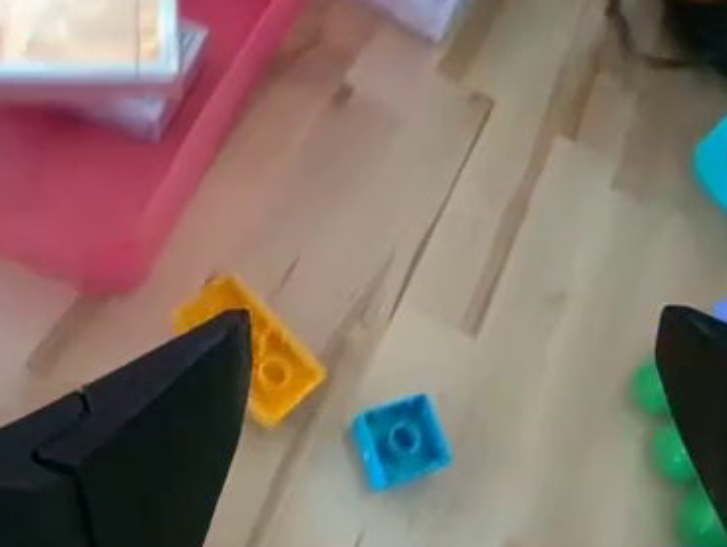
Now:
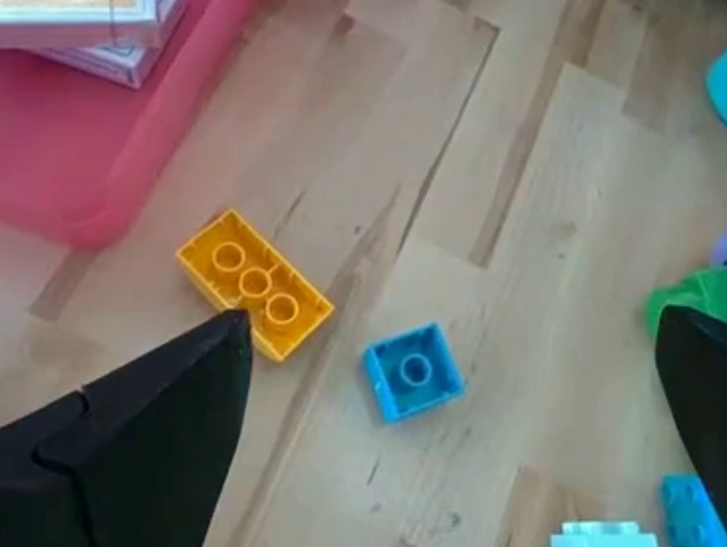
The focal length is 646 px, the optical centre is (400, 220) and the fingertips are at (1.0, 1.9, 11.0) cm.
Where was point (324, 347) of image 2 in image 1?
[314, 413]
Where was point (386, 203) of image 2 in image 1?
[380, 269]
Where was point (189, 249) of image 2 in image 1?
[186, 309]
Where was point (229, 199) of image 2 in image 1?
[229, 260]
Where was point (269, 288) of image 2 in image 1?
[262, 352]
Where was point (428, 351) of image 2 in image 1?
[417, 420]
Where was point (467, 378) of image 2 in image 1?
[455, 449]
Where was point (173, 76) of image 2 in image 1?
[200, 127]
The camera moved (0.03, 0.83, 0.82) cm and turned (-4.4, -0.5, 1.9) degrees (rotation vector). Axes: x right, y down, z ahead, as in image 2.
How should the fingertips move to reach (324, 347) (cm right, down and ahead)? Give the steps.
Match in image 1: (314, 413)
Lens distortion: small
Corrected for the turn = (314, 413) rotated by (4.4, 0.5, -1.9) degrees = (327, 362)
Disparity in y = 362 - 347 = 15 px
Pixels from centre = 362 - 220 = 142 px
Depth = (focal length · move down - pixels from centre · move ahead) / disparity = (646 · 0.83 - 142 · 0.82) / 15 = (536.18 - 116.44) / 15 = 419.74 / 15 = 28.0 cm
Right of the camera = (x - centre x) · depth / focal length = (324 - 400) · 28.0 / 646 = -3.3 cm
Down from the camera = (y - centre y) · depth / focal length = (347 - 220) · 28.0 / 646 = 5.5 cm
Offset = (right, down, depth) - fingertips = (-3.3, 5.5, 28.0) - (1.0, 1.9, 11.0) = (-4.3, 3.6, 17.0) cm
Would closing now pinch that exact spot? no
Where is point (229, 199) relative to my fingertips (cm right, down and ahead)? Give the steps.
Match in image 1: (229, 260)
Lens distortion: small
Corrected for the turn = (229, 260) rotated by (4.4, 0.5, -1.9) degrees = (236, 216)
Disparity in y = 216 - 199 = 17 px
Pixels from centre = 216 - 220 = -4 px
Depth = (focal length · move down - pixels from centre · move ahead) / disparity = (646 · 0.83 - (-4) · 0.82) / 17 = (536.18 - (-3.28)) / 17 = 539.46 / 17 = 31.7 cm
Right of the camera = (x - centre x) · depth / focal length = (229 - 400) · 31.7 / 646 = -8.4 cm
Down from the camera = (y - centre y) · depth / focal length = (199 - 220) · 31.7 / 646 = -1.0 cm
Offset = (right, down, depth) - fingertips = (-8.4, -1.0, 31.7) - (1.0, 1.9, 11.0) = (-9.4, -2.9, 20.7) cm
Would closing now pinch that exact spot? no
